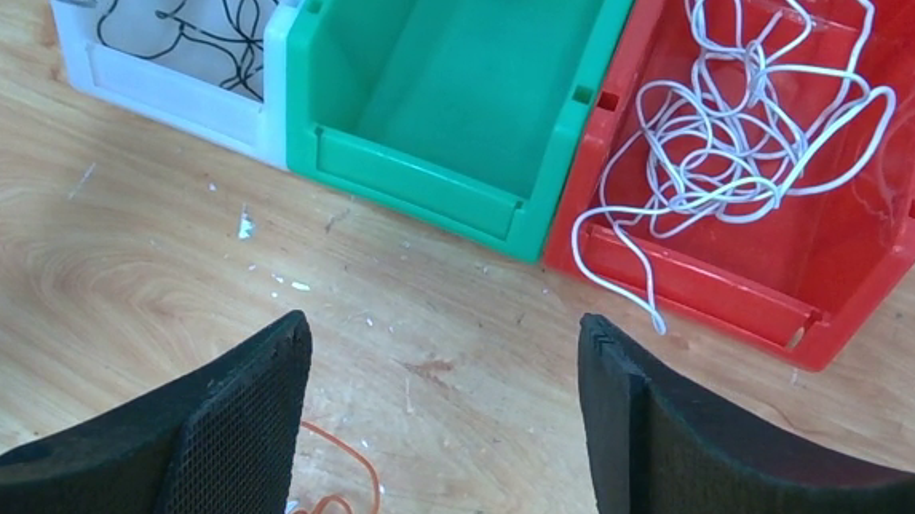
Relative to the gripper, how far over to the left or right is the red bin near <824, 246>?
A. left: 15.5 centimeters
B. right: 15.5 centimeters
B

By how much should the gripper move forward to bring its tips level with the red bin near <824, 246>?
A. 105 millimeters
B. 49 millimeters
A

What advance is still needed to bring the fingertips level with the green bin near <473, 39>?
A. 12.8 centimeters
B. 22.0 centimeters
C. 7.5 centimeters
B

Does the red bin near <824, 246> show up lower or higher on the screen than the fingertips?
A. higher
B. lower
A

